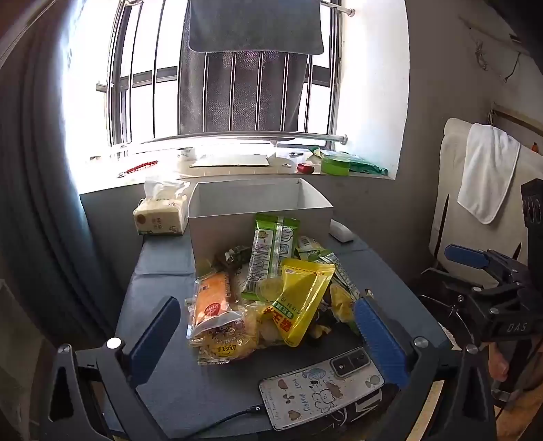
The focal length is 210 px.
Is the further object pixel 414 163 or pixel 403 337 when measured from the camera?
pixel 414 163

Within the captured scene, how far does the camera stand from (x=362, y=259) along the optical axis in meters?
0.454

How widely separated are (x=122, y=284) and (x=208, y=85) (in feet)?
3.011

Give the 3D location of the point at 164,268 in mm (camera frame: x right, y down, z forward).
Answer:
(-220, 95, 387)

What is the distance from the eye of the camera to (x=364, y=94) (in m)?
0.826

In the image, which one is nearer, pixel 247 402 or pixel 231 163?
pixel 247 402

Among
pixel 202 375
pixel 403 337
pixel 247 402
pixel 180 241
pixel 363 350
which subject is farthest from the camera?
pixel 180 241

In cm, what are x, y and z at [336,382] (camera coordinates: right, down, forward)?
(8.3, 20.1, 20.0)

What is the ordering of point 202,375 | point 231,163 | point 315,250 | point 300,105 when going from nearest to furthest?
1. point 202,375
2. point 315,250
3. point 231,163
4. point 300,105

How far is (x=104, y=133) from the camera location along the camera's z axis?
695 millimetres

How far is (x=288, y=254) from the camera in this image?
1.090 ft

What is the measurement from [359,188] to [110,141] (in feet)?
3.799

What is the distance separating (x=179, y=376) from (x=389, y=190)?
0.869 metres

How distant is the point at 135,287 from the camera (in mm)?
330

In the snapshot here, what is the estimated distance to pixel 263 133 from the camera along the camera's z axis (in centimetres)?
96.1

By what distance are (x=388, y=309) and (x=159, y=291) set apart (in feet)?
1.384

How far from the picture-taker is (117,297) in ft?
1.971

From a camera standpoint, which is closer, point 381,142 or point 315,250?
point 315,250

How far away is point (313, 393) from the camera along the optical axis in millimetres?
186

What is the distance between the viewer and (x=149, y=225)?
1.556 ft

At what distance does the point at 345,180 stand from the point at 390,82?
513mm

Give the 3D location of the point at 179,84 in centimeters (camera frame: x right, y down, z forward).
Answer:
(-41.2, -62.6, 75.4)

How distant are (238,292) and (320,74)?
113.0cm
